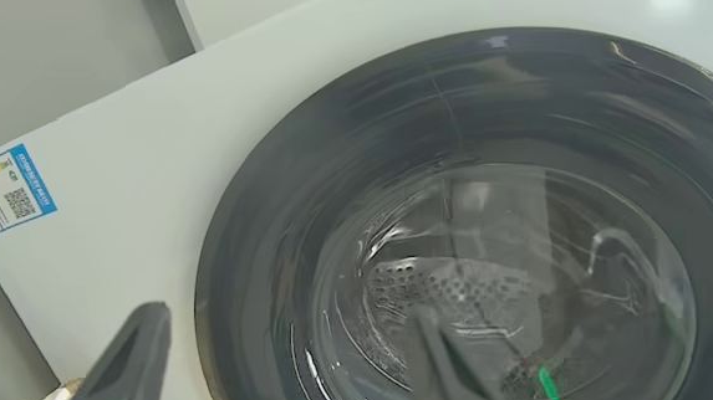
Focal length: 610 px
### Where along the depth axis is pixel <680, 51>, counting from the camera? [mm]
421 millimetres

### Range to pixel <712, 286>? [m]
0.451 metres

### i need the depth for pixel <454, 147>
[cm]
44.3 centimetres

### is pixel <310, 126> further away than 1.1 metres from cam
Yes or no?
no

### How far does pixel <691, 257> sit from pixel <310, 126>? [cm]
27.7 centimetres

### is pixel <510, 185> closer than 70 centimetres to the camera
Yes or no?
yes

